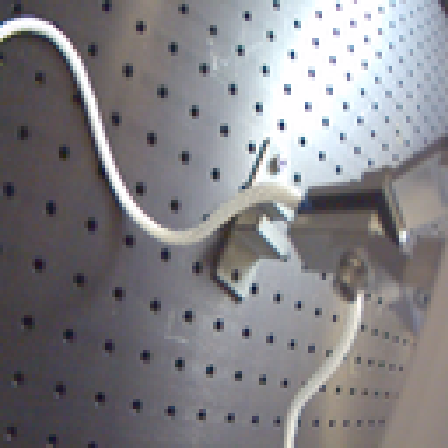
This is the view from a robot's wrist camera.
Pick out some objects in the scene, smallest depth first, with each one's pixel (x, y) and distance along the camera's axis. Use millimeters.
- perforated metal panel: [110, 337]; 205 mm
- metal bracket: [260, 232]; 234 mm

